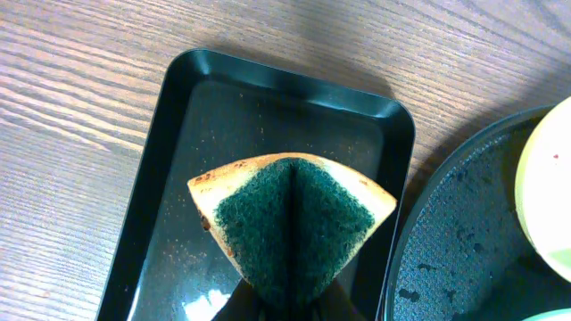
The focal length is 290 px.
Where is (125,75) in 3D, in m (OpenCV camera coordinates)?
(-0.137, -0.072, 0.241)

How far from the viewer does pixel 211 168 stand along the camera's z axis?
0.240 metres

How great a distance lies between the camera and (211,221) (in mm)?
68

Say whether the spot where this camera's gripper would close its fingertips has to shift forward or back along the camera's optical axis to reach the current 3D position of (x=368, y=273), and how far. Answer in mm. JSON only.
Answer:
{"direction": "forward", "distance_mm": 135}

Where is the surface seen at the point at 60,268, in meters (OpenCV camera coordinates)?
(-0.179, 0.085, 0.225)

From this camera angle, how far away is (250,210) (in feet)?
0.222

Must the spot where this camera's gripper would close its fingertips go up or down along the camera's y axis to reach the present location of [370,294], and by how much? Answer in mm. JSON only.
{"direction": "down", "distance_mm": 69}

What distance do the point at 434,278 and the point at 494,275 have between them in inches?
2.25

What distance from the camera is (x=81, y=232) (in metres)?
0.229

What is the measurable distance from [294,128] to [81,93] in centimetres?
17.9

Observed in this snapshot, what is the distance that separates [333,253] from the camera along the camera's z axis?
0.217 ft

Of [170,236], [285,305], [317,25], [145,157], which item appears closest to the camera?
[285,305]

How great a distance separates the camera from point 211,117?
24.3 cm

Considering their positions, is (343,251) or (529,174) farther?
(529,174)

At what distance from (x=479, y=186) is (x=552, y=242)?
75 mm

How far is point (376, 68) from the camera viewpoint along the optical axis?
26.2 cm

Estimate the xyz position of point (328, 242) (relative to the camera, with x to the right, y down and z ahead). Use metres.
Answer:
(0.009, 0.019, 0.067)

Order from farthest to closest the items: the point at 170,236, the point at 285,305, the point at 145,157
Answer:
the point at 170,236, the point at 145,157, the point at 285,305

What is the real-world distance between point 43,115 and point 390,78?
296 millimetres

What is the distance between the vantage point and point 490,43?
0.275 m

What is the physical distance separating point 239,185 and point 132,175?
20.2 centimetres

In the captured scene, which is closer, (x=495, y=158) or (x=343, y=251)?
(x=343, y=251)

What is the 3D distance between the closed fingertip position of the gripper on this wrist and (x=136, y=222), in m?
0.157

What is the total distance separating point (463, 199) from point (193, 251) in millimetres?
238

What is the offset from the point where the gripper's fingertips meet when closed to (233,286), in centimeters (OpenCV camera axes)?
(-4.4, 6.9, 14.0)

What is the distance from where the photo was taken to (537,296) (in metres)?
0.256
